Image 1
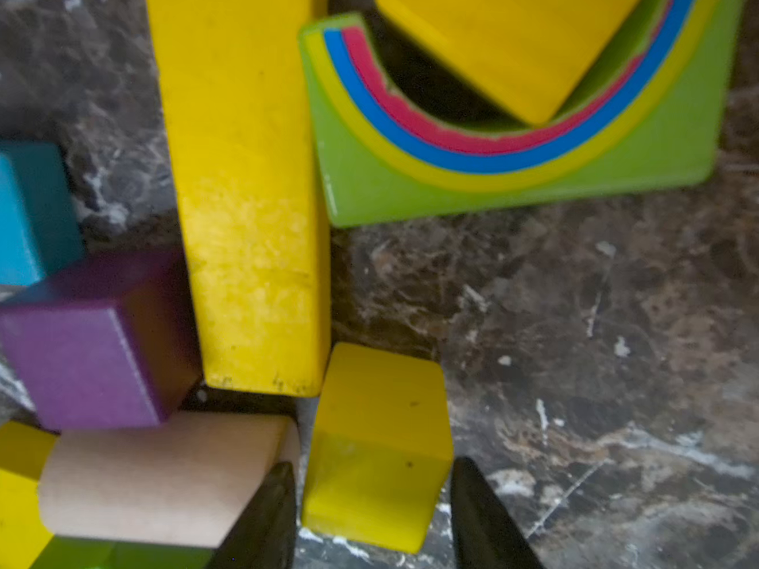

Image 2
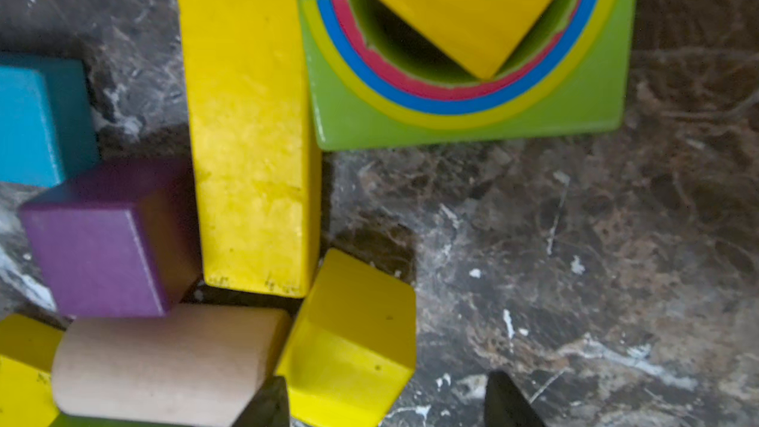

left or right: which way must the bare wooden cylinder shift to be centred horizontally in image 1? right
